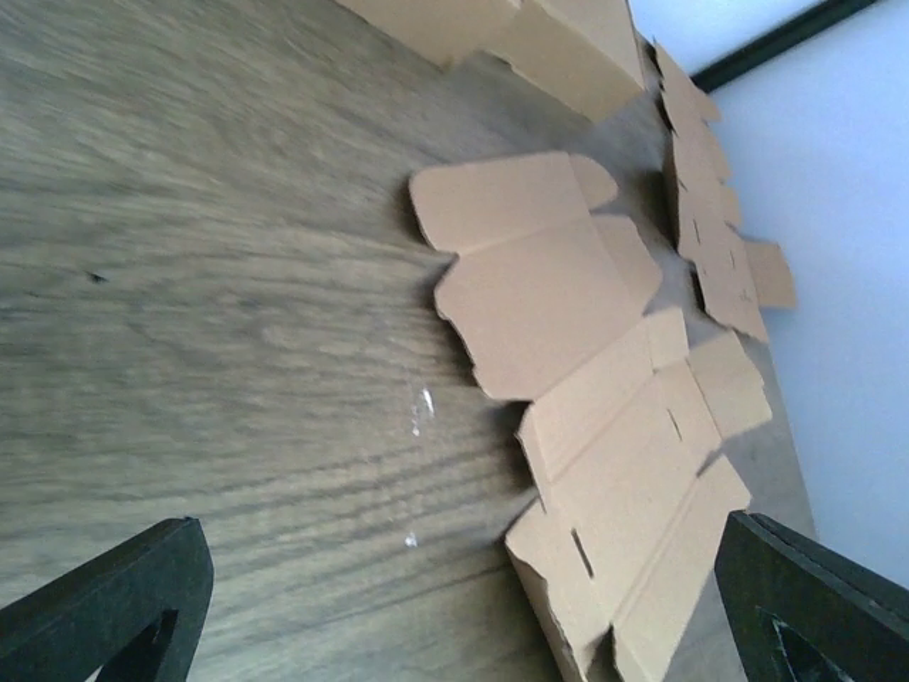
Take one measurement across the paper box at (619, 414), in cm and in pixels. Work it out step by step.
Actual span ~ 34.6 cm
Edge pixels: (543, 153), (683, 631)
Apparent span = sqrt((683 - 543)**2 + (631 - 153)**2) = 498 px
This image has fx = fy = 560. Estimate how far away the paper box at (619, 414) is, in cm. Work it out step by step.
Depth = focal length * actual span / apparent span = 560 * 34.6 / 498 = 38.9 cm
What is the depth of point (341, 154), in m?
0.265
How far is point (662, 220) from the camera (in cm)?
55.5
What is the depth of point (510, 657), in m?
0.260
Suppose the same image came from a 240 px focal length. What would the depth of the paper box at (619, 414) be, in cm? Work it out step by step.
Depth = focal length * actual span / apparent span = 240 * 34.6 / 498 = 16.7 cm
